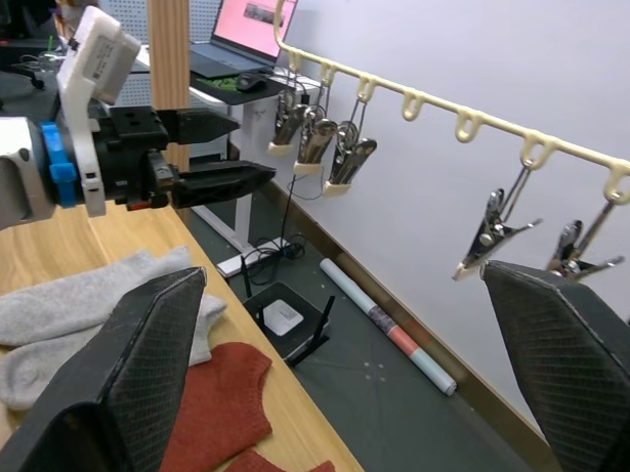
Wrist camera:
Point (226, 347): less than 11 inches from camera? Nope
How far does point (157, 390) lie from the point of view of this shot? 2.9 inches
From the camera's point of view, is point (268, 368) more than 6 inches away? Yep
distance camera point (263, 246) 55.4 inches
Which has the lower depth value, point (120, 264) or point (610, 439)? Point (610, 439)
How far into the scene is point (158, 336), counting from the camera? 2.9 inches
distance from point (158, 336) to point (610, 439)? 3.1 inches
